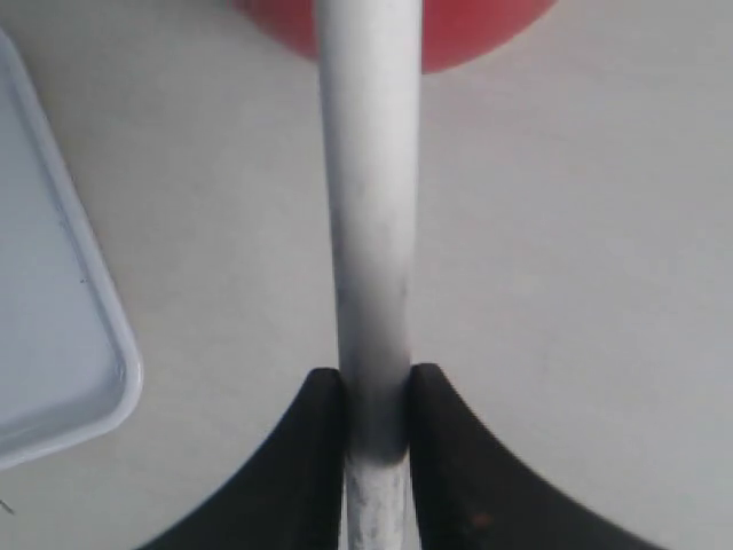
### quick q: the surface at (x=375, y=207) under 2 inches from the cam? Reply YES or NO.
NO.

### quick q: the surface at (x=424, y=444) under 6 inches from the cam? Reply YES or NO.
YES.

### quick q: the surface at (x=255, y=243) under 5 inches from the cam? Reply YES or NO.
NO.

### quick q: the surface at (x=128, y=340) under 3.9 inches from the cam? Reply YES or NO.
NO.

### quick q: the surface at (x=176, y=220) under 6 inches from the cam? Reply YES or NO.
NO.

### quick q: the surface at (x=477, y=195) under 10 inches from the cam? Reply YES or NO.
YES.

